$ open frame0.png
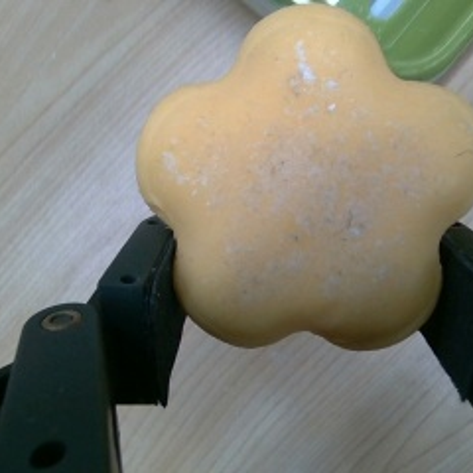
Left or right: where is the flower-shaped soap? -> right
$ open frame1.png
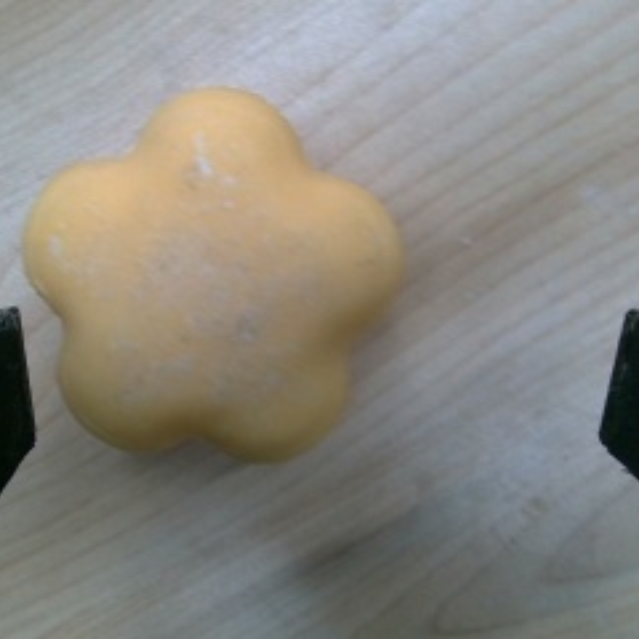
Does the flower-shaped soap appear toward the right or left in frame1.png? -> left
